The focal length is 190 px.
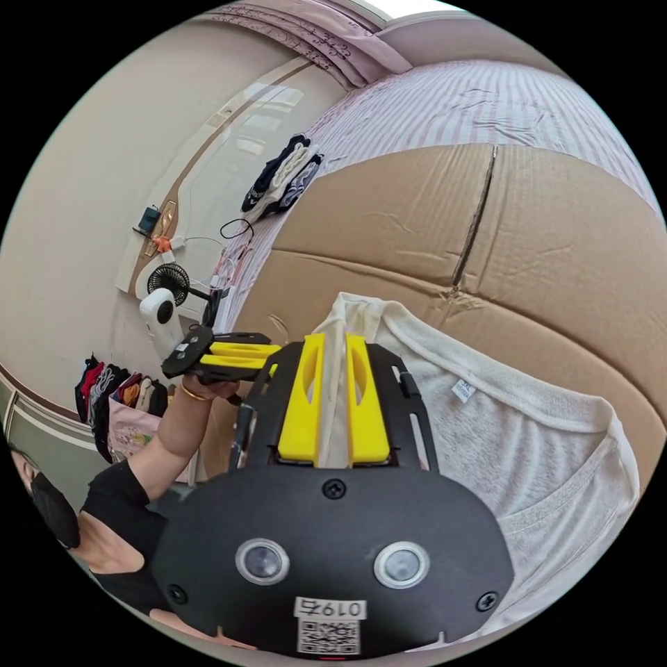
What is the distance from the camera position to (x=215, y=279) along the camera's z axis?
94.3cm

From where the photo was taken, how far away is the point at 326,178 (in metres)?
0.46

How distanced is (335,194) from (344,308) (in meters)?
0.34

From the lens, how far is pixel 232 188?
0.87m

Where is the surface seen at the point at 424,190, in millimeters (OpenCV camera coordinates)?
(135, -220, 226)

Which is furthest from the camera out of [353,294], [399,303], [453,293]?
[353,294]

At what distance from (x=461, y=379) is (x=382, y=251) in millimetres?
195

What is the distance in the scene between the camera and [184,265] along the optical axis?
0.90m

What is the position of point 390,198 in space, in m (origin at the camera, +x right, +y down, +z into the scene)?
(0.093, -0.232, 0.269)

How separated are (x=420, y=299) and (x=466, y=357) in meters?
0.08

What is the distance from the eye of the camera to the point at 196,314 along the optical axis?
108.3cm

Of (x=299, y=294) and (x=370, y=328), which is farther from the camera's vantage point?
(x=299, y=294)

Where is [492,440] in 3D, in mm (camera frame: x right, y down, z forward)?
(131, 85, 116)

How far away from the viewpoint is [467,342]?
156mm

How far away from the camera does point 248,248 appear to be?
77.8 cm

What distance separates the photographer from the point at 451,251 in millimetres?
184

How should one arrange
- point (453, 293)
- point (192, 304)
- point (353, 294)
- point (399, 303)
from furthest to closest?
point (192, 304) → point (353, 294) → point (399, 303) → point (453, 293)

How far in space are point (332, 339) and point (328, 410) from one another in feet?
0.30

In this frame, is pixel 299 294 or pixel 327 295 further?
pixel 299 294

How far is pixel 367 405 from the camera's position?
0.07 meters

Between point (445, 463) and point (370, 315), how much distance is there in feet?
0.57

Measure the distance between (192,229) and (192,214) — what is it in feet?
0.31
